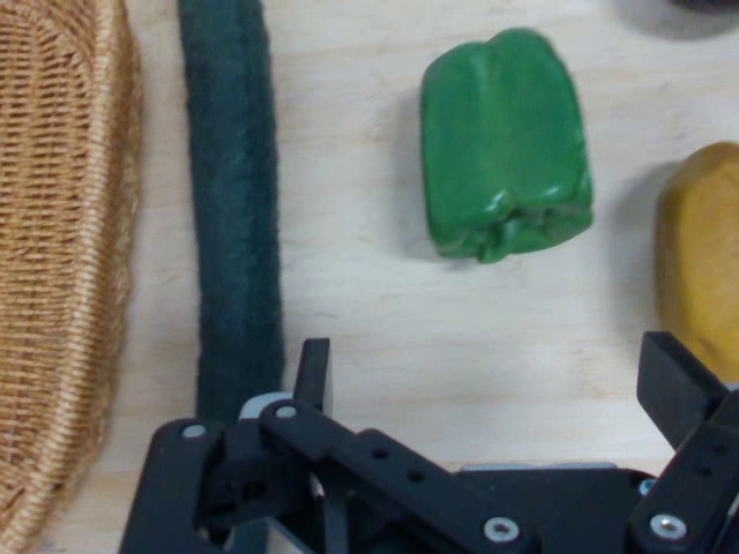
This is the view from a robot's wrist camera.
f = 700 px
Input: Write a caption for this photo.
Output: An open black gripper hovers over a pale wooden table with vegetables and a wicker basket.
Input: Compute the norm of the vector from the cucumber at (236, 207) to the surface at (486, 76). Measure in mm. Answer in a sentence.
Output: In the real scene, the cucumber at (236, 207) and the surface at (486, 76) are separated by 111 millimeters, point to point.
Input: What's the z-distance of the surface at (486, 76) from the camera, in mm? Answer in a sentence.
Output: The surface at (486, 76) has a depth from the camera of 262 millimeters.
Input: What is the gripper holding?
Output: Nothing, it's open
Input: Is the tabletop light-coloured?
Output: Yes, it is a pale wood surface.
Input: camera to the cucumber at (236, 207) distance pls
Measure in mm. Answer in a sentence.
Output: Looking through the camera, the cucumber at (236, 207) is about 286 millimeters away.
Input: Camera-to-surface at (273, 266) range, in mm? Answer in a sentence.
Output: Relative to the camera, the surface at (273, 266) sits at a depth of 288 millimeters.
